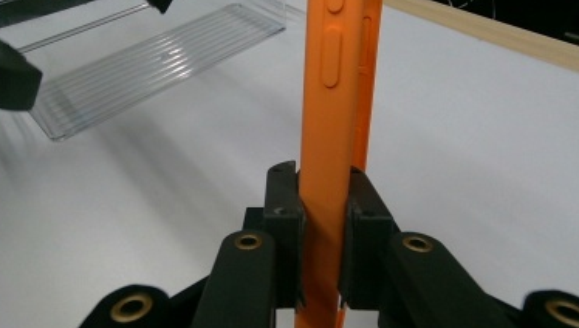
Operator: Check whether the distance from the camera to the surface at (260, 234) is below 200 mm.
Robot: yes
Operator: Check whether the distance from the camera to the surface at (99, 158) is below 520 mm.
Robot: yes
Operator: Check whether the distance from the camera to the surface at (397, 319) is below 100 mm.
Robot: yes
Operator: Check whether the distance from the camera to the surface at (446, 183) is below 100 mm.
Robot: no
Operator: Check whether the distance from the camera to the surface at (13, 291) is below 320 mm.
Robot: yes
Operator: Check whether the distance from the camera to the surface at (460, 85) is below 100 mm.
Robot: no
